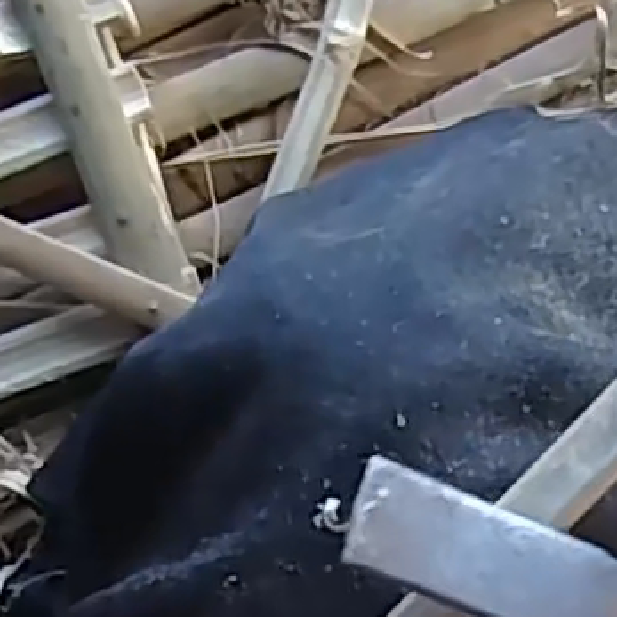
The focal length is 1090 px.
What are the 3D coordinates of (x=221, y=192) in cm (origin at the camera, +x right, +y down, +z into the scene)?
(-4.4, -5.9, 56.3)

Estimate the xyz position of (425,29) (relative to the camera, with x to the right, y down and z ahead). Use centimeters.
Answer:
(5.8, -13.8, 53.0)

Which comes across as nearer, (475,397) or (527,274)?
(475,397)

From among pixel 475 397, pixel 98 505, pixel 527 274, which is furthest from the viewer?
pixel 98 505

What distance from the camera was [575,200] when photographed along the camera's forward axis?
16.39 inches

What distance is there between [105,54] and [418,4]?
0.506ft

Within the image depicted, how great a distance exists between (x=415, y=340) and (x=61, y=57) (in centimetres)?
26.3

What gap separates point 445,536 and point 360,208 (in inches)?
5.72

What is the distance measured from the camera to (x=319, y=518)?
1.140ft

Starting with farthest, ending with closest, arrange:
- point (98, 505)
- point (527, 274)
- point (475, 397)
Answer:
point (98, 505)
point (527, 274)
point (475, 397)

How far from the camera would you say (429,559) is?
0.316m

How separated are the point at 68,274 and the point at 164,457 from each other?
15.4 cm

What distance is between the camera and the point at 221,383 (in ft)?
1.251

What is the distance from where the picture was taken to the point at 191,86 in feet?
1.798

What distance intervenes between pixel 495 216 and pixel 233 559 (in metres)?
0.150

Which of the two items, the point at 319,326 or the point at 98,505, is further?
the point at 98,505

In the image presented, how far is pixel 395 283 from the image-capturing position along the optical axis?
1.192 ft

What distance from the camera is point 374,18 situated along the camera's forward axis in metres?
0.528

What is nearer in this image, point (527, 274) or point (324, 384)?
point (324, 384)

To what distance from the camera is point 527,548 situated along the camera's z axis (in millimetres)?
329

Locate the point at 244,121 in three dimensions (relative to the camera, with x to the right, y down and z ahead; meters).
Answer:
(-0.032, -0.095, 0.557)

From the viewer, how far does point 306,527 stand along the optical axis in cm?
35.1

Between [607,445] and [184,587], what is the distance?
0.149 m
